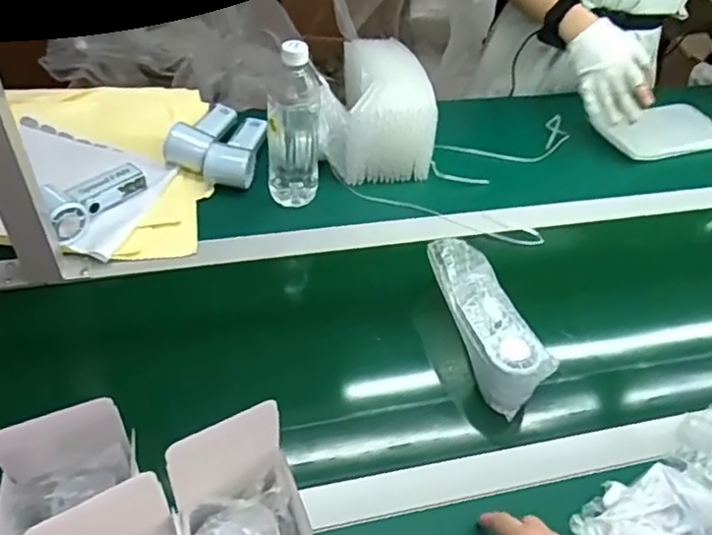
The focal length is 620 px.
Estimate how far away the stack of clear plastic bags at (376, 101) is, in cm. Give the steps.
Edge pixels: (381, 39), (381, 182)
Actual span ≈ 21.1 cm
Span in the image = 182 - 39 = 143 px
Distance from the camera = focal length * actual span / span in the image = 620 * 21.1 / 143 = 91.5 cm
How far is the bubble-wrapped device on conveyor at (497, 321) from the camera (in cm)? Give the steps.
Edge pixels: (427, 245), (530, 395)
Actual span ≈ 20.4 cm
Span in the image = sqrt((530 - 427)^2 + (395 - 245)^2) = 182 px
Distance from the camera = focal length * actual span / span in the image = 620 * 20.4 / 182 = 69.5 cm
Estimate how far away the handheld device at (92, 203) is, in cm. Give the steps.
Edge pixels: (48, 216), (147, 183)
Actual span ≈ 13.0 cm
Span in the image = sqrt((147 - 48)^2 + (216 - 183)^2) = 104 px
Distance from the camera = focal length * actual span / span in the image = 620 * 13.0 / 104 = 77.5 cm
